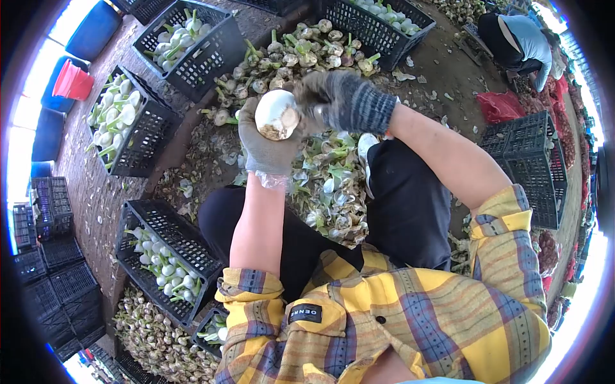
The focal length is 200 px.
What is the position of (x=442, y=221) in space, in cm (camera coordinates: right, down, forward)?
(22.8, 5.4, 27.8)

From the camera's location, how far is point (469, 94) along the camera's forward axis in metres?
0.743

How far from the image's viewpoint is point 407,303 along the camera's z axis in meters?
0.181

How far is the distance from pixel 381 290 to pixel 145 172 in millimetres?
889

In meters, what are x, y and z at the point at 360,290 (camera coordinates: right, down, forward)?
(0.072, 0.142, 0.248)

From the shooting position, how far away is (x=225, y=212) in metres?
0.297

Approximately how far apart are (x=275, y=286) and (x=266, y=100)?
262mm

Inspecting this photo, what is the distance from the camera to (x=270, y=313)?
0.741 feet

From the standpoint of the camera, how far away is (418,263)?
0.325 m

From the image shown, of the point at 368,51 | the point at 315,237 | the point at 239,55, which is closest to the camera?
the point at 315,237

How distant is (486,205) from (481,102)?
100.7 centimetres

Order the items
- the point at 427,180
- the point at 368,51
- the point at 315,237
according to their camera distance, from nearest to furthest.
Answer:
the point at 427,180 → the point at 315,237 → the point at 368,51

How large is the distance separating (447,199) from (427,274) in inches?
5.21

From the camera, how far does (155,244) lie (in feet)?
1.927

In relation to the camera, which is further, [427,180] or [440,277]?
[427,180]

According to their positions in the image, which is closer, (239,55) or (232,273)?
(232,273)

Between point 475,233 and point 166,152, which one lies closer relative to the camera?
point 475,233

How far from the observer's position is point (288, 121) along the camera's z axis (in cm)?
25.9

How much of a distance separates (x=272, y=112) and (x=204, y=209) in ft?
0.657

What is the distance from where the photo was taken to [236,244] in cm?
27.6

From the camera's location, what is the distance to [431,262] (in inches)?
12.53

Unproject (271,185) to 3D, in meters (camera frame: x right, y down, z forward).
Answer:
(-0.052, -0.006, 0.272)

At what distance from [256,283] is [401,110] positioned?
28.8cm
